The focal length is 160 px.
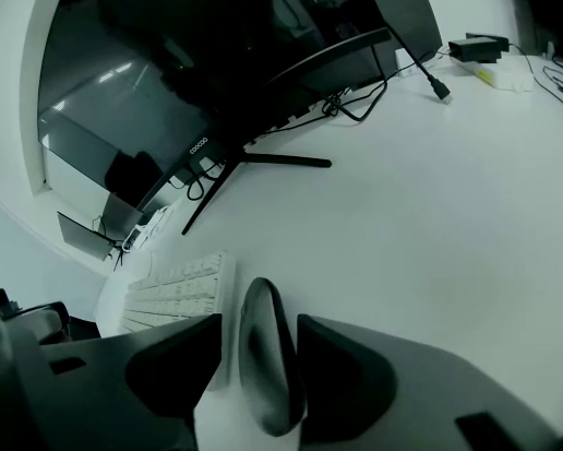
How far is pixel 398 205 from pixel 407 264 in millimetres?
54

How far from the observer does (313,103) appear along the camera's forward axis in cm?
30.7

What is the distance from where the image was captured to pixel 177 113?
0.191 meters

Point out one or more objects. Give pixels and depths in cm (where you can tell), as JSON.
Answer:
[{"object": "white keyboard", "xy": [181, 285], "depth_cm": 16.8}, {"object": "dark mouse", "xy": [264, 362]}]

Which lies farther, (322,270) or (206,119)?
(206,119)

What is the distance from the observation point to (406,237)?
0.383 ft

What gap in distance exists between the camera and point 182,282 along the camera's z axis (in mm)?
169

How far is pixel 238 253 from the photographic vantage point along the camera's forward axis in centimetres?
20.2

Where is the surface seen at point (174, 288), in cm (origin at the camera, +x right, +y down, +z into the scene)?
(-13.6, 8.0, 17.4)

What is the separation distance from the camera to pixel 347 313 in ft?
0.354

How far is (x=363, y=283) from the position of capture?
0.115m

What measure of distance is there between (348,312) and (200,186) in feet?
1.417

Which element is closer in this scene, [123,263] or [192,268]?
[192,268]

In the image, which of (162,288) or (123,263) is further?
(123,263)

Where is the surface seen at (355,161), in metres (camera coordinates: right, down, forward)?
(0.090, -0.078, 0.191)

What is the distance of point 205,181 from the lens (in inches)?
16.70

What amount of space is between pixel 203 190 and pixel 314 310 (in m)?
0.401

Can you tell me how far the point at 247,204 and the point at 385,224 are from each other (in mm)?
192
